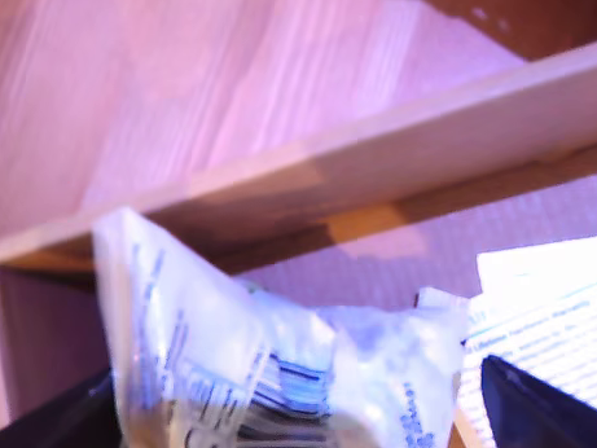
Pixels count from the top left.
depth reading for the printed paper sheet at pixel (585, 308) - 17 centimetres.
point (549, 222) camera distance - 17 centimetres.
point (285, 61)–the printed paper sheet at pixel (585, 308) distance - 12 centimetres.
